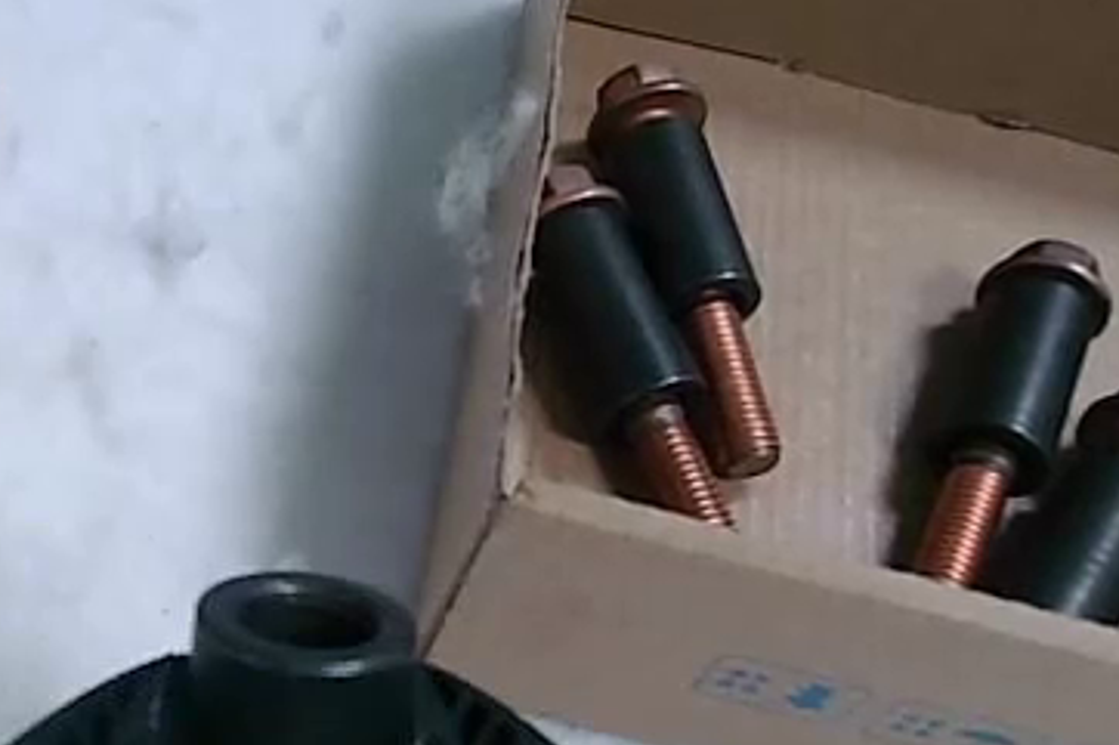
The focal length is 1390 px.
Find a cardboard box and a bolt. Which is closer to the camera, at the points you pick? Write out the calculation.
Cardboard box: at (959, 51), depth ≈ 25.3 cm
Bolt: at (644, 131), depth ≈ 22.7 cm
Comparison: 22.7 < 25.3
Closer: bolt
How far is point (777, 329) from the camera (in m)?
0.225
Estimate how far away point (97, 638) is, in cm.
18.5
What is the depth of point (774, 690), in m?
0.171
